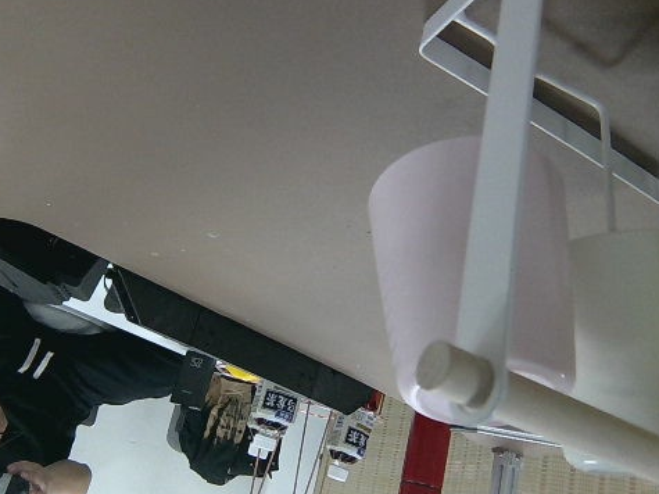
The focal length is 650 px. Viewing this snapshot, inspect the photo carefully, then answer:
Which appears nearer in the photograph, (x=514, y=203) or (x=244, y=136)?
(x=514, y=203)

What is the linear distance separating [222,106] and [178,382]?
1.079m

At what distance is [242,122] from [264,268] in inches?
8.77

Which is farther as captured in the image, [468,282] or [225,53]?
[225,53]

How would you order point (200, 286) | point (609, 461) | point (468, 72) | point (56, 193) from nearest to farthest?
point (609, 461)
point (468, 72)
point (56, 193)
point (200, 286)

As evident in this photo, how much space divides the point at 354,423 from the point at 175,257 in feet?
1.575

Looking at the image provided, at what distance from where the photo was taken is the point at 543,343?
19.5 centimetres

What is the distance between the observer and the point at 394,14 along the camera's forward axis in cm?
29.0

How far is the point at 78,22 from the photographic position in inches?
13.51

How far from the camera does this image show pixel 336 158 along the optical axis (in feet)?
1.326

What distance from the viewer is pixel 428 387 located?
0.158m

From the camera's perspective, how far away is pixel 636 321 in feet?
0.780

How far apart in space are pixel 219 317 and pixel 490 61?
1.716 ft

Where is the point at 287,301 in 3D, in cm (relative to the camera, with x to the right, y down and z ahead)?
(-4.3, 5.6, 65.8)

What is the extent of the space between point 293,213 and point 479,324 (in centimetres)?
32.2

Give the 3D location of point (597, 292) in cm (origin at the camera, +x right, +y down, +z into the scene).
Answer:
(10.1, 1.7, 24.7)

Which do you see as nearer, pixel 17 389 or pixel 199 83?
pixel 199 83

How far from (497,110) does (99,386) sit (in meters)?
1.519

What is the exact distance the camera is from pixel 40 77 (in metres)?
0.398

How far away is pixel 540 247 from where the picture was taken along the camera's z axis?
0.213 meters

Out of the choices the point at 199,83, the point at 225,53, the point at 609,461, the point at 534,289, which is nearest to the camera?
the point at 609,461

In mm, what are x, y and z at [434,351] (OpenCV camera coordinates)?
(26, 26, 162)

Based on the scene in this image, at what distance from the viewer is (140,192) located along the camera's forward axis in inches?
20.15
